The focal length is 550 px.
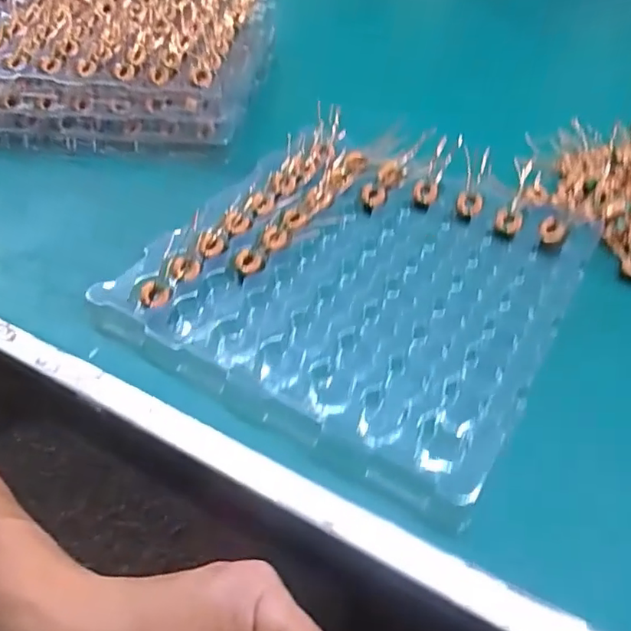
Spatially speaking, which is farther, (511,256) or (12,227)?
(12,227)

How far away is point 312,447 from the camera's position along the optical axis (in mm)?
320

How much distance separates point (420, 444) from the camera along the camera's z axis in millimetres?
312

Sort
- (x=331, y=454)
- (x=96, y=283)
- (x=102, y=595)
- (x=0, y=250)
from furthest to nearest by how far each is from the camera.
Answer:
(x=0, y=250) → (x=96, y=283) → (x=331, y=454) → (x=102, y=595)

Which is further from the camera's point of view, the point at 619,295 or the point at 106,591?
the point at 619,295

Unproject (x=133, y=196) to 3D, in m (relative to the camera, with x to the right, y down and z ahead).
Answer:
(-0.164, -0.108, 0.501)

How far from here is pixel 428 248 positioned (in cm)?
44.2

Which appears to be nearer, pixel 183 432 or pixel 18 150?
pixel 183 432

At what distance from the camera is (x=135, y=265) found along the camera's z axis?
41.2 cm

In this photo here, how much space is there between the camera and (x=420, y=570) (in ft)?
0.91

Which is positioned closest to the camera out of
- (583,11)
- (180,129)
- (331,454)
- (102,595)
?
(102,595)

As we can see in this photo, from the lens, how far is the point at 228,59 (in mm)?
555

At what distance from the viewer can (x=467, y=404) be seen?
334 mm

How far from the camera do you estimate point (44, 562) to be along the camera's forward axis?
0.25 metres

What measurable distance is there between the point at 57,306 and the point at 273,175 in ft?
0.67

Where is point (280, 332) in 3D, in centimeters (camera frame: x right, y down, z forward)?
(-2.3, 1.2, 37.0)

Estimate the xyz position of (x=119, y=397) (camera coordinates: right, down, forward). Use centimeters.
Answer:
(-12.3, 5.2, 35.0)

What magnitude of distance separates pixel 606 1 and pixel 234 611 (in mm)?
1265

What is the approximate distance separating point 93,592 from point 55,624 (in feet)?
0.06

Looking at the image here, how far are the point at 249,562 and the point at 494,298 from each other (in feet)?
0.83

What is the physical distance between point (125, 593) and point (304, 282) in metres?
0.24

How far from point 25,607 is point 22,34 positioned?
55.3 centimetres

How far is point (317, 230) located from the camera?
0.44m
